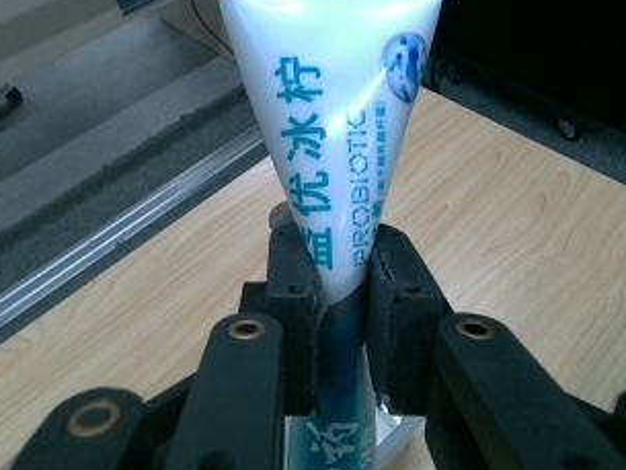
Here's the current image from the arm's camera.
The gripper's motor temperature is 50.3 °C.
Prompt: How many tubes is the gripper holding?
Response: One.

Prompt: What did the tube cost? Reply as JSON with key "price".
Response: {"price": "can't tell from the photo"}

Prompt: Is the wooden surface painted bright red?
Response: No, it's light wood-coloured.

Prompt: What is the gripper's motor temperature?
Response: 50.3 °C

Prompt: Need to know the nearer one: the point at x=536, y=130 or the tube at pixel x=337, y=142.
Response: tube at pixel x=337, y=142

